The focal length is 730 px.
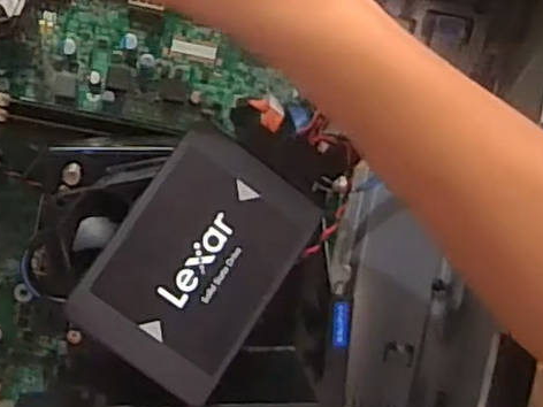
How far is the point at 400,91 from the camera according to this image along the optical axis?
0.276 meters

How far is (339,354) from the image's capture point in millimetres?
324

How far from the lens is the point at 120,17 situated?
38.6 centimetres

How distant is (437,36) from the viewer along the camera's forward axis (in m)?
0.421

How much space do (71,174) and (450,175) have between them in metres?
0.155

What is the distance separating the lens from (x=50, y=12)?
0.379m

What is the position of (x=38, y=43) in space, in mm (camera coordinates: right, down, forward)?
(-123, -85, 377)

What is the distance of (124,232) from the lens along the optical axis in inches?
11.34

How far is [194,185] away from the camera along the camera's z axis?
0.300 metres

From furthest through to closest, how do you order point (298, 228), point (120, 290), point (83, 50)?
1. point (83, 50)
2. point (298, 228)
3. point (120, 290)

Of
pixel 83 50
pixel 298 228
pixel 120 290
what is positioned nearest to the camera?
pixel 120 290

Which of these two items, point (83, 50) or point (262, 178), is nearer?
point (262, 178)

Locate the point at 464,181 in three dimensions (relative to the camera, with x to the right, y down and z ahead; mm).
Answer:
(70, -8, 282)

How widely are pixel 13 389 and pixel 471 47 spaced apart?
314 mm

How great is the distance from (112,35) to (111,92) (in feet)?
0.104

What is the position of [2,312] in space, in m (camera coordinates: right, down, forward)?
(-0.144, 0.058, 0.379)

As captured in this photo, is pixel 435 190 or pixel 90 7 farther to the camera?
pixel 90 7

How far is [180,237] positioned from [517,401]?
0.579 feet

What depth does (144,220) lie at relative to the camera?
0.956 feet

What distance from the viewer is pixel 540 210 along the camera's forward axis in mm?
279

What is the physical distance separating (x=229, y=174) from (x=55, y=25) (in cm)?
14.5

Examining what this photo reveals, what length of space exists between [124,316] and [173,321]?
2.0 cm

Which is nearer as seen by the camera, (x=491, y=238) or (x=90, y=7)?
(x=491, y=238)
